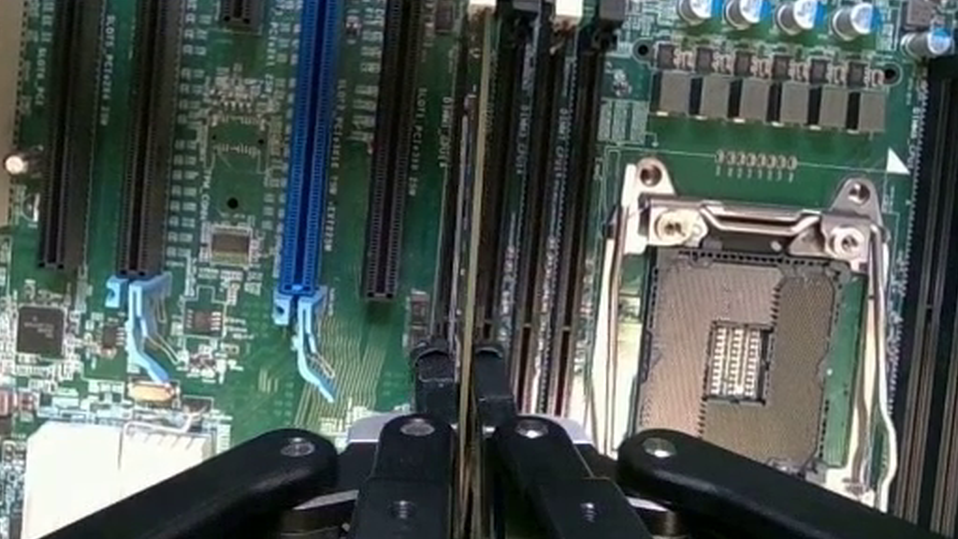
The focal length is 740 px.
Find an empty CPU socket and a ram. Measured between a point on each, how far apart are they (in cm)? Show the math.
Empty CPU socket: pixel (738, 362), depth ≈ 19.1 cm
Ram: pixel (464, 156), depth ≈ 18.9 cm
Offset in the image plane ≈ 9.0 cm
Depth offset = 19.1 - 18.9 = 0.2 cm
Distance = sqrt(offset in the image plane^2 + depth offset^2) = sqrt(9.0^2 + 0.2^2) = 9.0 cm
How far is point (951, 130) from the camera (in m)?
0.189
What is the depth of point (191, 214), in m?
0.190
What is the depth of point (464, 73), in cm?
18.8
